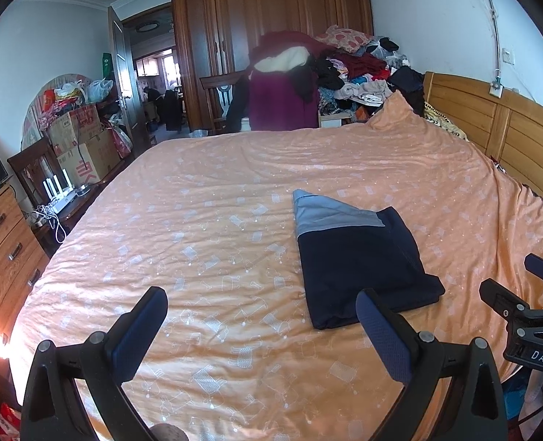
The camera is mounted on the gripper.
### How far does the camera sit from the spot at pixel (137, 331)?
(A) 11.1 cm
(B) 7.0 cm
B

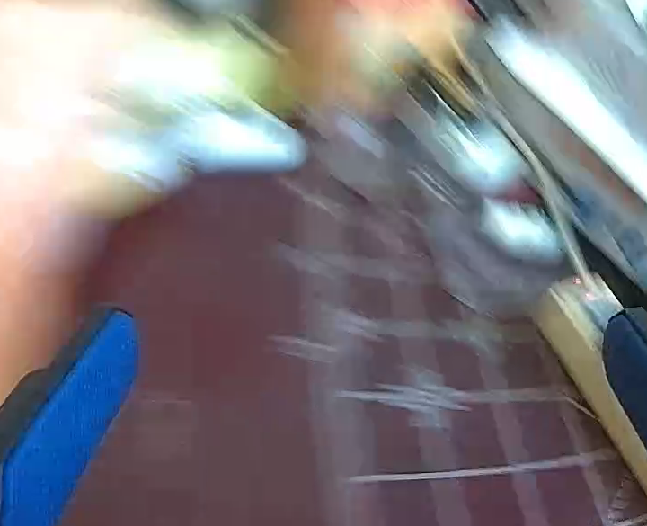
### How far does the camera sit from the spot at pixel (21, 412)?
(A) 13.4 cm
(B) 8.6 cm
B

